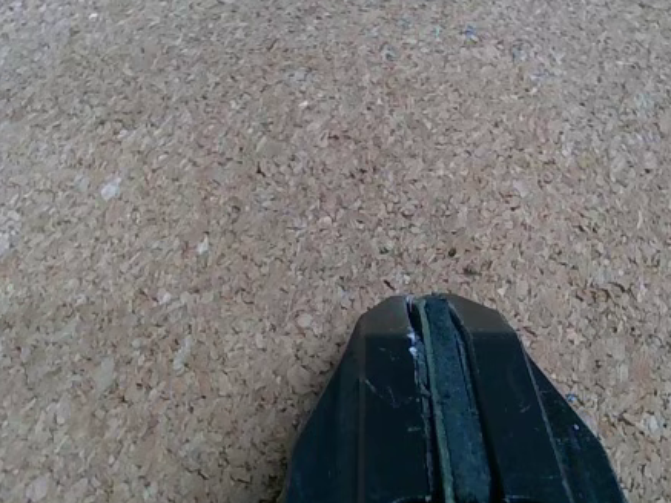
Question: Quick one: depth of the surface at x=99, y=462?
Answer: 0.095 meters.

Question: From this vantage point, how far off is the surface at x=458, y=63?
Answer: 0.135 meters.

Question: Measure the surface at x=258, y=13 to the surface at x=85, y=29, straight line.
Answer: 0.041 meters.

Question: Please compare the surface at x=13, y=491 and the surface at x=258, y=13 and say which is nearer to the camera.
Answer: The surface at x=13, y=491.

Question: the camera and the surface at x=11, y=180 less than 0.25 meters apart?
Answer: Yes.

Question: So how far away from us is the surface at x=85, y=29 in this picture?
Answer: 0.147 meters.

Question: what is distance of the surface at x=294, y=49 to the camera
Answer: 0.139 meters.

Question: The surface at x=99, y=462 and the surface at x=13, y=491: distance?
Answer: 0.013 meters.

